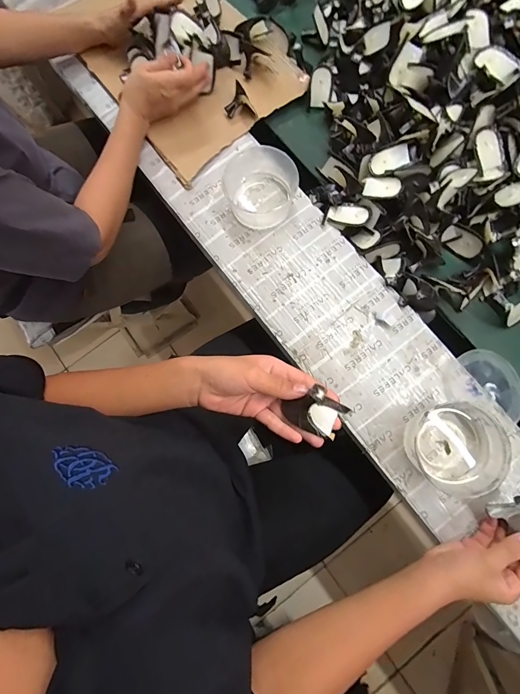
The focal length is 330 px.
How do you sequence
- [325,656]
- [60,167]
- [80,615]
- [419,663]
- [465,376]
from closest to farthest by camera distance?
[80,615] < [325,656] < [465,376] < [60,167] < [419,663]

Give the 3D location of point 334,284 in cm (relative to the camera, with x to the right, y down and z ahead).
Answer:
(12.1, -10.2, 53.7)

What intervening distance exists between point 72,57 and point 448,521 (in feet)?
3.432

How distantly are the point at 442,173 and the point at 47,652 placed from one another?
0.670 m

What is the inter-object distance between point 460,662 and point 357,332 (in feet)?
4.598

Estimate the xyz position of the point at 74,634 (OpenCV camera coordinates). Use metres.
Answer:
(-0.086, 0.134, 0.161)

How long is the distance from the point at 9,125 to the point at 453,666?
6.233 ft

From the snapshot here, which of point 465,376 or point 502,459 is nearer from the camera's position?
point 502,459

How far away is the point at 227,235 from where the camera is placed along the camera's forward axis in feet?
1.839

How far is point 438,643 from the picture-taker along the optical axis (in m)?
1.201

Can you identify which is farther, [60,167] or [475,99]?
[60,167]

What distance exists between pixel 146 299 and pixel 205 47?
0.672m

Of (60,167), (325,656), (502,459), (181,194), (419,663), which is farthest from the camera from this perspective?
(419,663)

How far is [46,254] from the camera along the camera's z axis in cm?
48.2

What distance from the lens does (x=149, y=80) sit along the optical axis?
52.6cm

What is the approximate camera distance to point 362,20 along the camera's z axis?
0.611m

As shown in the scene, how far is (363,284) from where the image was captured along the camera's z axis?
0.536 metres

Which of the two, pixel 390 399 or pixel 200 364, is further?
pixel 390 399

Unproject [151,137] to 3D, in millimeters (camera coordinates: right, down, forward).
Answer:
(-197, -380, 591)

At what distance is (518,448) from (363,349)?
258 millimetres

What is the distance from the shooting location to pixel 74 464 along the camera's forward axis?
0.775 feet

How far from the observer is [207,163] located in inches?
23.09

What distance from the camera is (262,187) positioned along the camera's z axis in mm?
566
